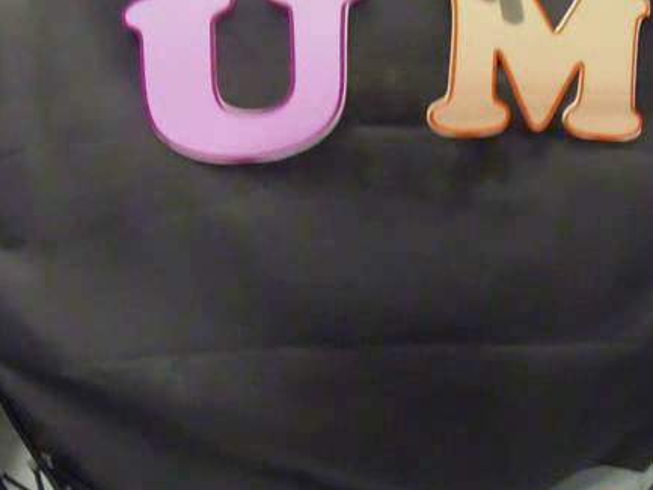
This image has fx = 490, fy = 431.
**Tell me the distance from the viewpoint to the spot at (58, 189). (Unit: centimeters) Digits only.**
59

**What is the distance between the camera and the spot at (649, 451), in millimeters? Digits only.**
927

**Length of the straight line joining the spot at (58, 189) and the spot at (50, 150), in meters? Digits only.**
0.06

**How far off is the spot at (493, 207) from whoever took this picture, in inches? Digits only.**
25

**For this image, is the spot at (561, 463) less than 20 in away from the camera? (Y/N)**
N.

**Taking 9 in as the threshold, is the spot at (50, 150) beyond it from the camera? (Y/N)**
Y.

